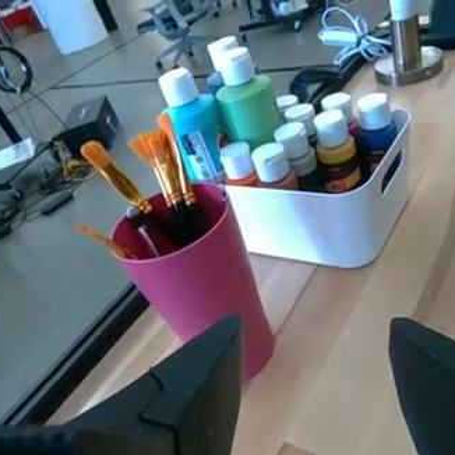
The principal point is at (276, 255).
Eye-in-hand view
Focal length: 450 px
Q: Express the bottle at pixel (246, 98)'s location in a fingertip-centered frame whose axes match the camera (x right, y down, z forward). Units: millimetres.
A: -33, -140, 237
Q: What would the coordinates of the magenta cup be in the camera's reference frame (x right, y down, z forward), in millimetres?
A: -45, 16, 257
